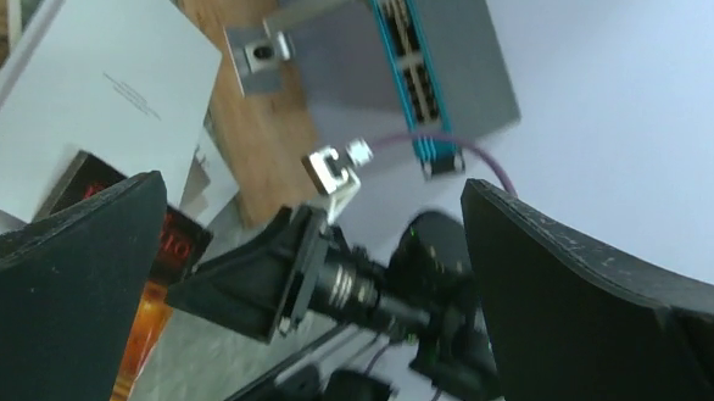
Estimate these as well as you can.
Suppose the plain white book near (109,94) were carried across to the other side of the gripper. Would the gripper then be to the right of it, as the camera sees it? no
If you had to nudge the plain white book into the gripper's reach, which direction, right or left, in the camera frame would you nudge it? right
